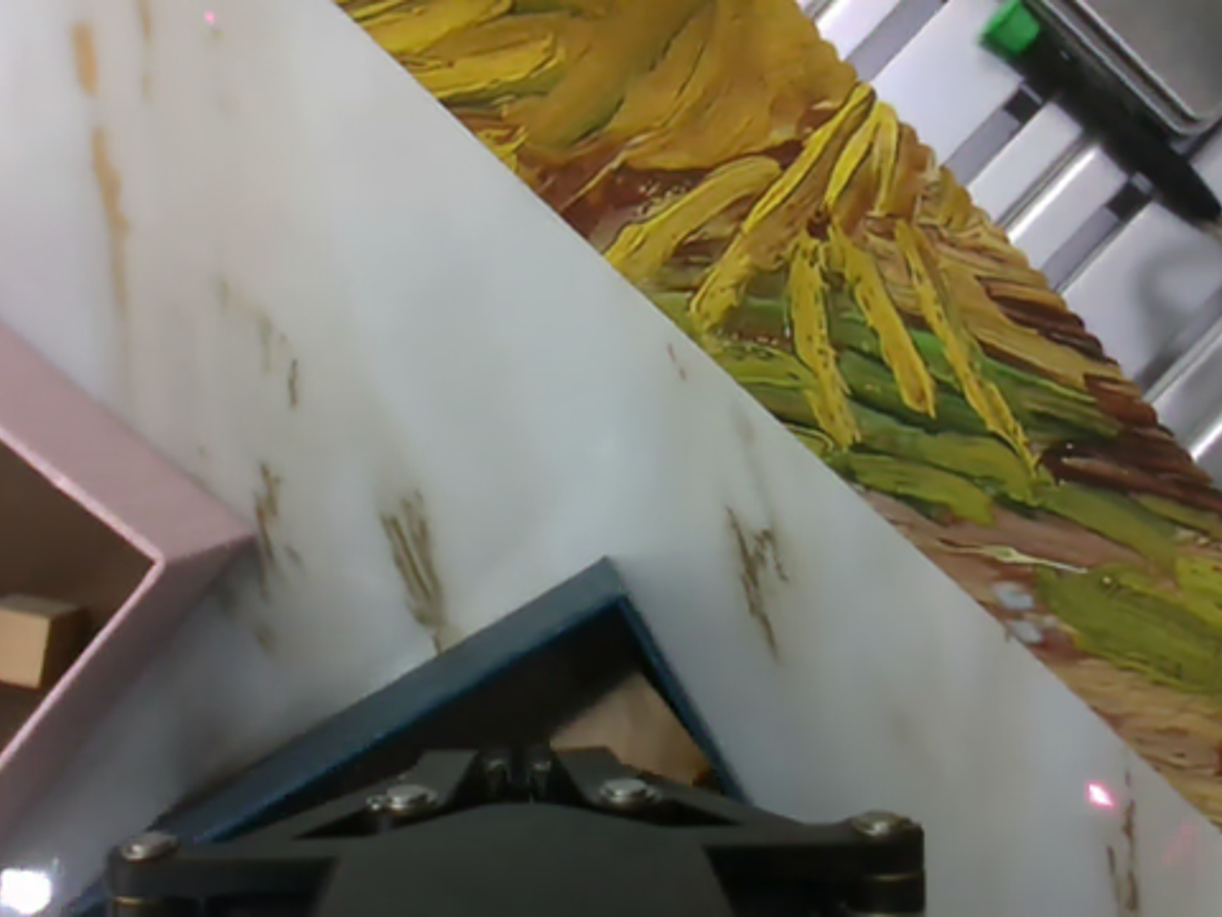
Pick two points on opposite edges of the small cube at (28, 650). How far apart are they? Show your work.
Physical size ≈ 2.2 cm
Edge pixels: (22, 685), (39, 600)
Apparent size = √((39 - 22)² + (685 - 600)²) = 87 px
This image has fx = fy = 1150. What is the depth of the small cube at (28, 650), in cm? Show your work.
Depth = focal length · physical size / apparent size = 1150 · 2.2 / 87 = 29.1 cm
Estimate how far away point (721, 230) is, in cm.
32.3
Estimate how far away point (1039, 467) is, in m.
0.324
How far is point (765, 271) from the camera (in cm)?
32.3
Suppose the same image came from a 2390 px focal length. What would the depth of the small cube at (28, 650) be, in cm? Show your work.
Depth = focal length · physical size / apparent size = 2390 · 2.2 / 87 = 60.4 cm
